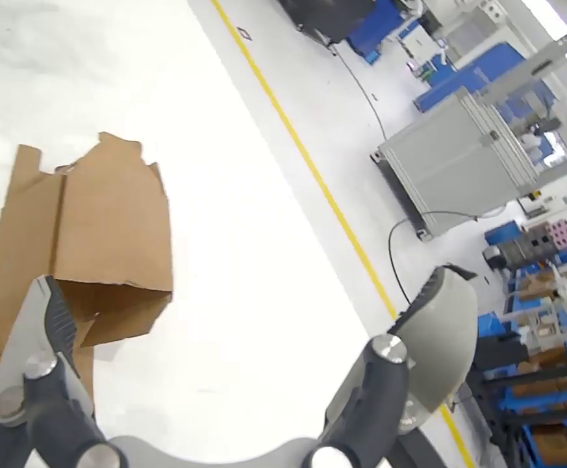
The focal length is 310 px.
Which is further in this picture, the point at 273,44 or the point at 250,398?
the point at 273,44

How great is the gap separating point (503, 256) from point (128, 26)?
18.798ft

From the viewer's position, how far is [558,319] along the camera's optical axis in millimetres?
2374

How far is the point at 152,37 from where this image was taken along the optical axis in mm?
459

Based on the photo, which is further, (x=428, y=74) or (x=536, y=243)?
(x=428, y=74)

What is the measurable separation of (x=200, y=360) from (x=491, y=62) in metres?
6.80

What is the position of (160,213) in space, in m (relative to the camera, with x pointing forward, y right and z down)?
(0.238, -0.098, -0.016)

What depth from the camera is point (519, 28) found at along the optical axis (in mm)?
5726

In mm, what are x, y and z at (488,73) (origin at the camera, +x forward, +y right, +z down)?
(5525, 3215, -2536)

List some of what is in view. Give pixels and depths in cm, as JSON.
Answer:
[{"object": "carton", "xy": [108, 226], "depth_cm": 20.3}]

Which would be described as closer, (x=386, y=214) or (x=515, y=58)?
(x=386, y=214)

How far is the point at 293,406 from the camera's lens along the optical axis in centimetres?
34.2

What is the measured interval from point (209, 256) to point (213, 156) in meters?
0.16

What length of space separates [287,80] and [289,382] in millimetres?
2800

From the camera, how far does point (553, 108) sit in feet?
9.14

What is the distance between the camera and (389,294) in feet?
7.03

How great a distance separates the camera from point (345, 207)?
2315mm

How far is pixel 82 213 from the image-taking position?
0.637ft
